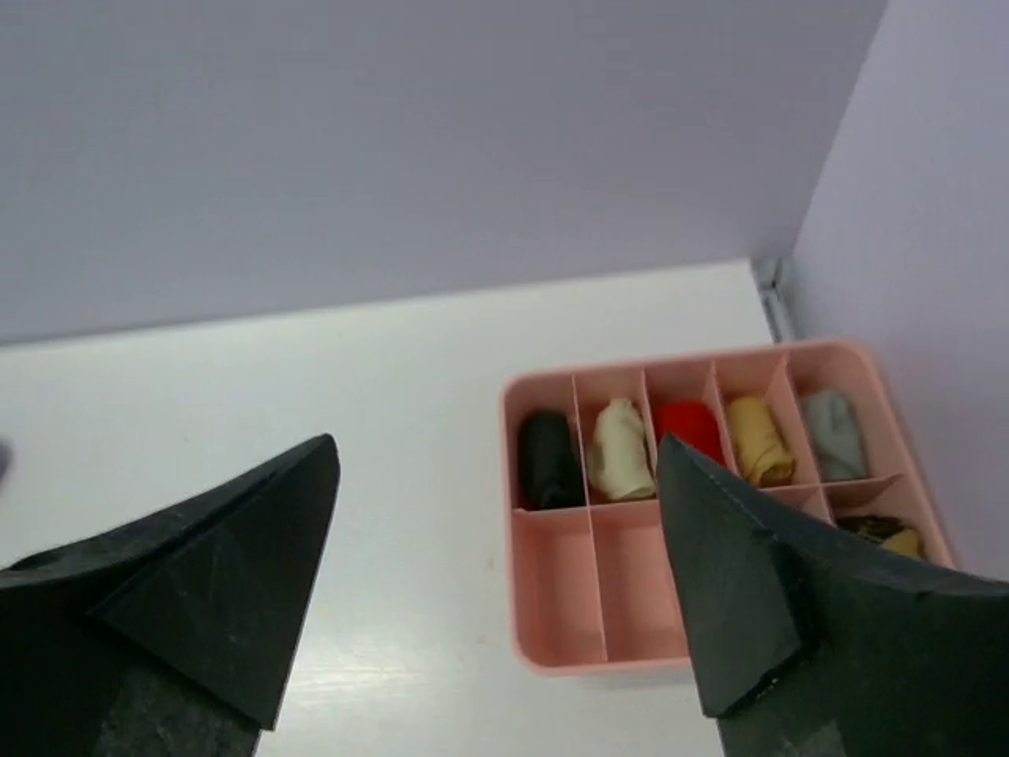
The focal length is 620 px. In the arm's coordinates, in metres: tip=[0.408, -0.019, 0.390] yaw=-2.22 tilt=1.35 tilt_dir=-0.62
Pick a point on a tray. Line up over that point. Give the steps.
Tray: pixel (593, 592)
Going straight down, the gripper lands at: (579, 618)
Offset right in the picture ≈ 0.013 m
Offset up in the picture ≈ 0.020 m
Picture right, in the arm's axes = (cos(yaw), sin(yaw)) = (cos(-2.22), sin(-2.22)) = (-0.605, -0.797)
Picture up, in the arm's axes = (-sin(yaw), cos(yaw)) = (0.797, -0.605)
Move = offset right * picture right + offset up * picture up = 0.013 * (-0.605, -0.797) + 0.020 * (0.797, -0.605) = (0.008, -0.022) m
Goal = tip + move = (0.408, -0.019) + (0.008, -0.022) = (0.416, -0.041) m
Distance to move = sqrt(0.008^2 + (-0.022)^2) = 0.023 m
Lined up before the move (within 0.02 m)? 0.023 >= 0.02, so no
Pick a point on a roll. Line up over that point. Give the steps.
Roll: pixel (765, 461)
Going straight down, the gripper lands at: (579, 618)
Offset right in the picture ≈ 0.156 m
Offset up in the picture ≈ 0.112 m
Picture right, in the arm's axes = (cos(yaw), sin(yaw)) = (cos(-2.22), sin(-2.22)) = (-0.605, -0.797)
Picture up, in the arm's axes = (-sin(yaw), cos(yaw)) = (0.797, -0.605)
Move = offset right * picture right + offset up * picture up = 0.156 * (-0.605, -0.797) + 0.112 * (0.797, -0.605) = (-0.005, -0.192) m
Goal = tip + move = (0.408, -0.019) + (-0.005, -0.192) = (0.403, -0.211) m
Distance to move = sqrt((-0.005)^2 + (-0.192)^2) = 0.192 m
Lined up before the move (within 0.02 m)? 0.192 >= 0.02, so no
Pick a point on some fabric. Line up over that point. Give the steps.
Fabric: pixel (828, 413)
Going straight down, the gripper lands at: (579, 618)
Offset right in the picture ≈ 0.213 m
Offset up in the picture ≈ 0.150 m
Picture right, in the arm's axes = (cos(yaw), sin(yaw)) = (cos(-2.22), sin(-2.22)) = (-0.605, -0.797)
Picture up, in the arm's axes = (-sin(yaw), cos(yaw)) = (0.797, -0.605)
Move = offset right * picture right + offset up * picture up = 0.213 * (-0.605, -0.797) + 0.150 * (0.797, -0.605) = (-0.009, -0.261) m
Goal = tip + move = (0.408, -0.019) + (-0.009, -0.261) = (0.399, -0.280) m
Distance to move = sqrt((-0.009)^2 + (-0.261)^2) = 0.261 m
Lined up before the move (within 0.02 m)? 0.261 >= 0.02, so no
